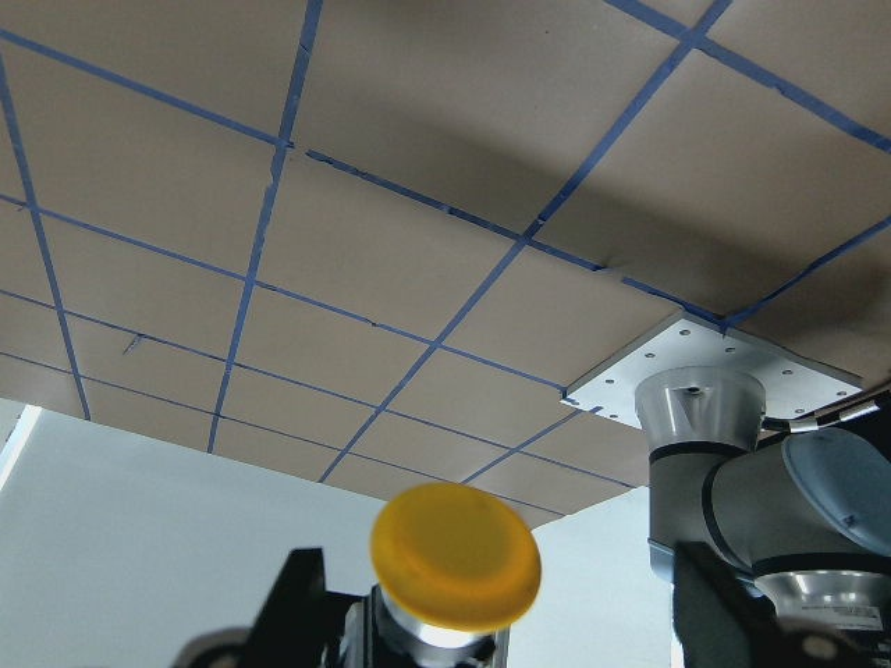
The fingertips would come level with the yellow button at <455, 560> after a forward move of 3.6 cm.
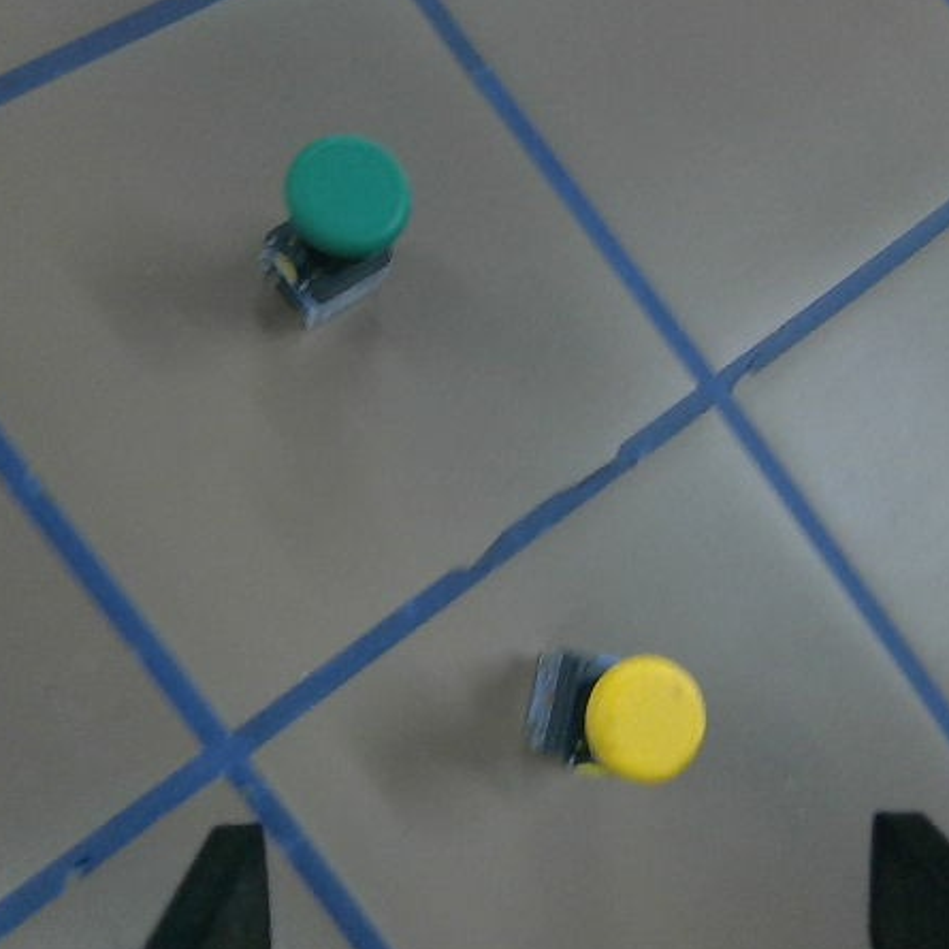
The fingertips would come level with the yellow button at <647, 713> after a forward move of 13.4 cm.
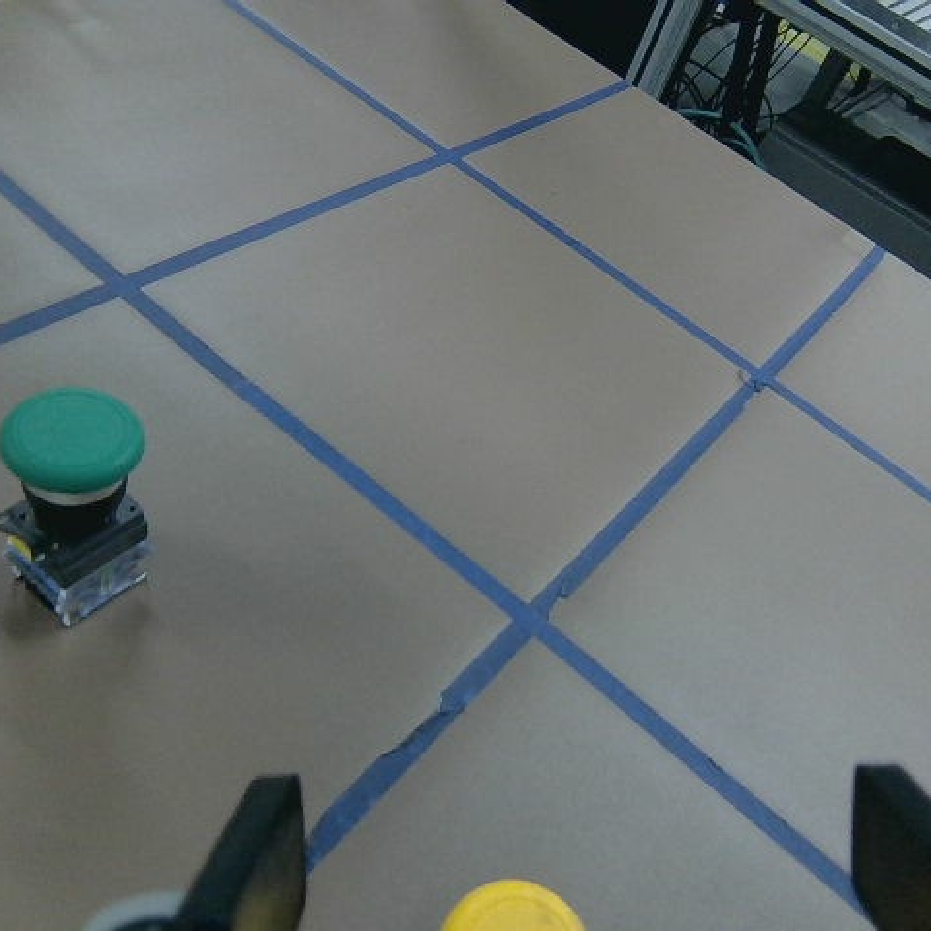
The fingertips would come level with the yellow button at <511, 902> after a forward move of 4.4 cm.
